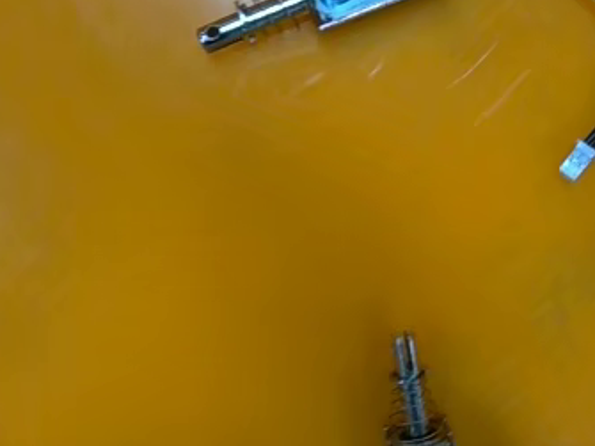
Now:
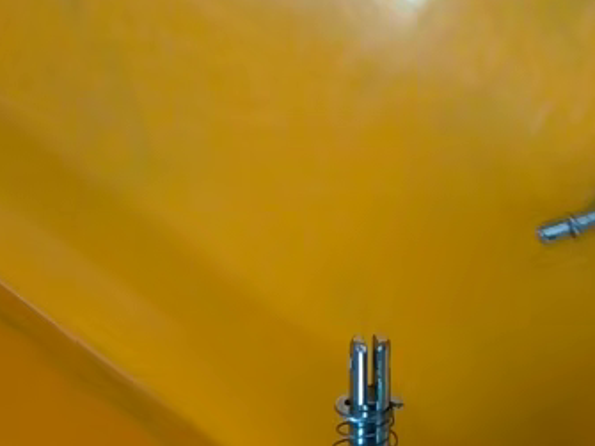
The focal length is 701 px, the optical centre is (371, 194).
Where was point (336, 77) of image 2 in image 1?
[261, 292]
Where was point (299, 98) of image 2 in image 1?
[201, 304]
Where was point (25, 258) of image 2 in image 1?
out of view
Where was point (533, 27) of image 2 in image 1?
[527, 309]
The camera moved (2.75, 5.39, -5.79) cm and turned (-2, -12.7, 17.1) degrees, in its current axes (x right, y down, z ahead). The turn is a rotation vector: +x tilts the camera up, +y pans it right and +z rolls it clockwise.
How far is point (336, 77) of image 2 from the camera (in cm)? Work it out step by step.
Match in image 1: (261, 292)
Lens distortion: small
Corrected for the turn = (261, 292) rotated by (2, 12.7, -17.1) degrees = (445, 272)
Parallax in y = 272 - 77 = 195 px
Pixels from centre = 272 - 194 = 78 px
Depth = (focal length · move down - pixels from centre · move ahead) / parallax = (701 · 5.39 - 78 · (-5.79)) / 195 = (3778.39 - (-451.62)) / 195 = 4230.01 / 195 = 21.7 cm
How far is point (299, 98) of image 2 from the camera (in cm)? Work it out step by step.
Match in image 1: (201, 304)
Lens distortion: small
Corrected for the turn = (201, 304) rotated by (2, 12.7, -17.1) degrees = (393, 298)
Parallax in y = 298 - 98 = 200 px
Pixels from centre = 298 - 194 = 104 px
Depth = (focal length · move down - pixels from centre · move ahead) / parallax = (701 · 5.39 - 104 · (-5.79)) / 200 = (3778.39 - (-602.16)) / 200 = 4380.55 / 200 = 21.9 cm
